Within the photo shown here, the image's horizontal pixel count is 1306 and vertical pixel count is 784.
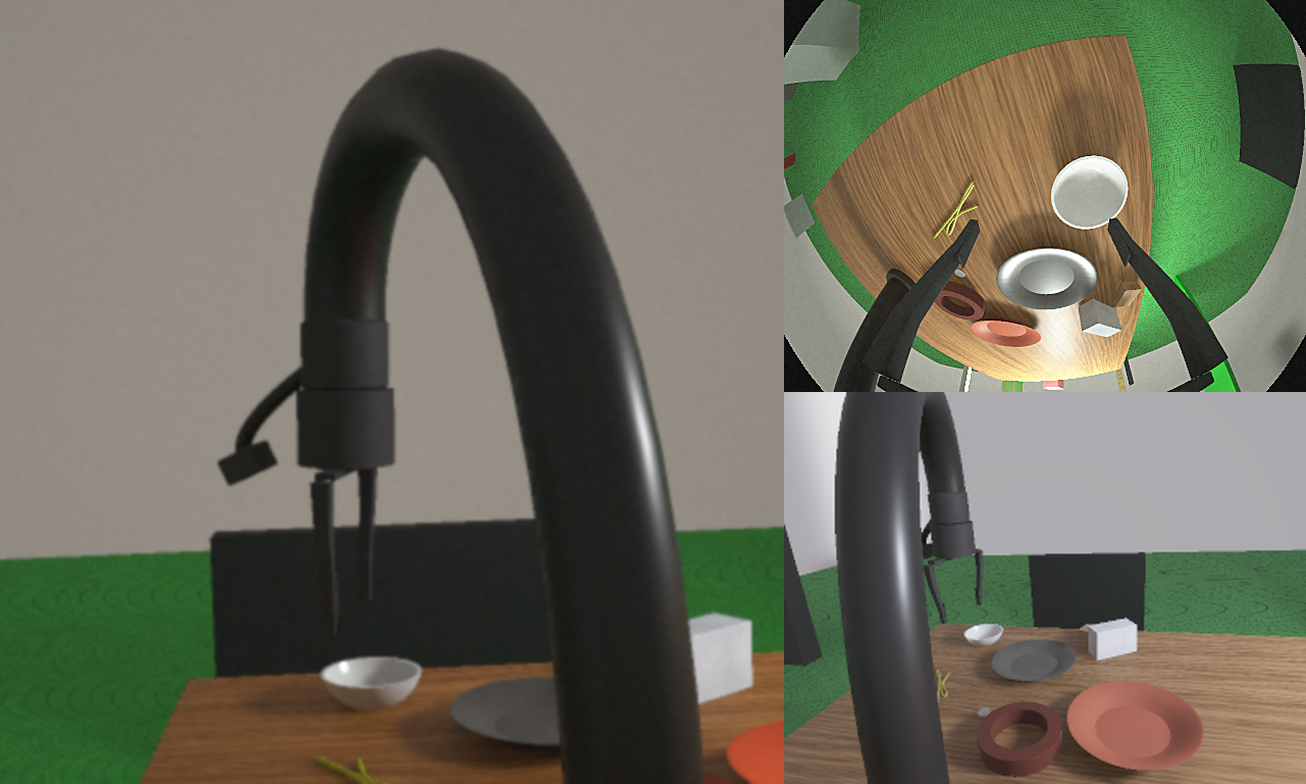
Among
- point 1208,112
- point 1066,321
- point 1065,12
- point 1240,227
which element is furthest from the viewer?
point 1240,227

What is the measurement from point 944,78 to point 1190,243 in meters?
2.00

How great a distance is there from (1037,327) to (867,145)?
1.681ft

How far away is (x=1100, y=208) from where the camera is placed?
219 mm

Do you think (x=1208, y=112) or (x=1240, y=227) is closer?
(x=1208, y=112)

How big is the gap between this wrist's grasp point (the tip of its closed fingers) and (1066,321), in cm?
35.4

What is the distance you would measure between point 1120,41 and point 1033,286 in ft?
1.23

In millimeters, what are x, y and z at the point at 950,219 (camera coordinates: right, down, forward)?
(-131, 32, 231)

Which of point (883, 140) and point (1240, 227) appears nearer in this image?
point (883, 140)

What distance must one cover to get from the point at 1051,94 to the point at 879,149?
10.06 inches

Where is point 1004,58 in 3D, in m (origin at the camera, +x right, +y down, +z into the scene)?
(-0.043, -0.147, 0.156)

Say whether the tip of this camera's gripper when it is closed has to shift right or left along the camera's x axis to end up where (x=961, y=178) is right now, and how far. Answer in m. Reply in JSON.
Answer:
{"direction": "left", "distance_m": 0.104}

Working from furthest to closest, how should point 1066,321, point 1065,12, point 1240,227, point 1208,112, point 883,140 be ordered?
1. point 1240,227
2. point 1208,112
3. point 1065,12
4. point 1066,321
5. point 883,140

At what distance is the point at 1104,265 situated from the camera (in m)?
0.28

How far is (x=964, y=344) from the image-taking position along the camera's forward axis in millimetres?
456

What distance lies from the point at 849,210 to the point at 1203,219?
185.2 centimetres

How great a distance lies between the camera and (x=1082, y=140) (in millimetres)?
196

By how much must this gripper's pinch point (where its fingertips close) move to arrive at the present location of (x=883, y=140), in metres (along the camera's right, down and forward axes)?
(-0.231, -0.102, 0.048)

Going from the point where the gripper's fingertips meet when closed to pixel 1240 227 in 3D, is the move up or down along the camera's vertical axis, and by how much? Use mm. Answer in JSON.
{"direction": "down", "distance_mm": 309}

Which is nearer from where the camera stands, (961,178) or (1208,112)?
(961,178)

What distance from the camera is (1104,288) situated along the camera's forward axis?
0.995 feet

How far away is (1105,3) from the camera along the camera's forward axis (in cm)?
51.8

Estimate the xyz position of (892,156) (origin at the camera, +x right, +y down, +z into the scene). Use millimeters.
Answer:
(-216, -56, 194)

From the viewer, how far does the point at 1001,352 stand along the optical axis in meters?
0.47

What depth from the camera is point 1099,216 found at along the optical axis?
0.710ft

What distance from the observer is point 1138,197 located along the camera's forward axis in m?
0.23

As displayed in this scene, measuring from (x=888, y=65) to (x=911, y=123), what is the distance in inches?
42.37
